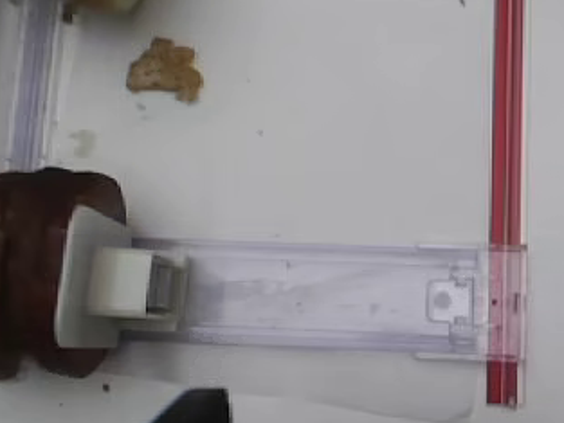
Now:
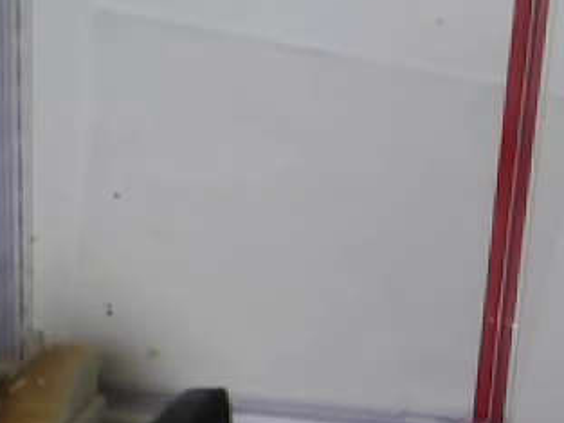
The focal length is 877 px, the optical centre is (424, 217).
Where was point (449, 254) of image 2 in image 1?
out of view
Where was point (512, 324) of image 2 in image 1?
out of view
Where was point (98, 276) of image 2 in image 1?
out of view
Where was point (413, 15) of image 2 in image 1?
out of view
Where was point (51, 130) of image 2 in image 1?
out of view
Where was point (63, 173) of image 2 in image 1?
out of view
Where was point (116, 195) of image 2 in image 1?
out of view
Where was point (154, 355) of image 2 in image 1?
out of view
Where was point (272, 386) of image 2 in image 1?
out of view
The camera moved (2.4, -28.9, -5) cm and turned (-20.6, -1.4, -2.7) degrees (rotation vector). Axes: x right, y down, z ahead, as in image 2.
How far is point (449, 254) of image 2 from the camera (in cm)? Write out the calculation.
Match in image 1: out of view, so can't triangulate
Depth by eye: about 28.6 cm
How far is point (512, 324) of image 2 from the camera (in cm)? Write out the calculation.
Match in image 1: out of view, so can't triangulate
Depth by eye: about 29.0 cm
